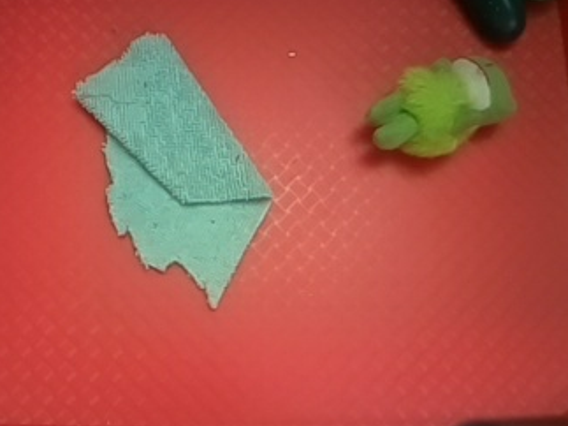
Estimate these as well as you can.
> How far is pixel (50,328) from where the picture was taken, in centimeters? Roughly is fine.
About 28 centimeters
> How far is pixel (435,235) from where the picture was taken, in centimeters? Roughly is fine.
About 31 centimeters
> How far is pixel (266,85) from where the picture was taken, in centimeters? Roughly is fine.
About 32 centimeters
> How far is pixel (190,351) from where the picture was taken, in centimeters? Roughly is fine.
About 28 centimeters
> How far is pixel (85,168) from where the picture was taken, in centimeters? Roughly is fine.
About 29 centimeters
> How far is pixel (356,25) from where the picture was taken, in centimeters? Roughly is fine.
About 33 centimeters
